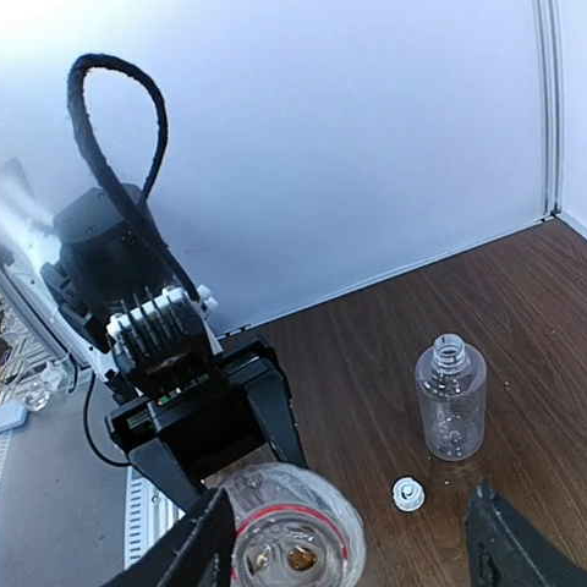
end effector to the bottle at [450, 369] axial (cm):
23.1
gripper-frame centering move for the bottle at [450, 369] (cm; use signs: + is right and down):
[+9.1, +11.6]
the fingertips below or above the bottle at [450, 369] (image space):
below
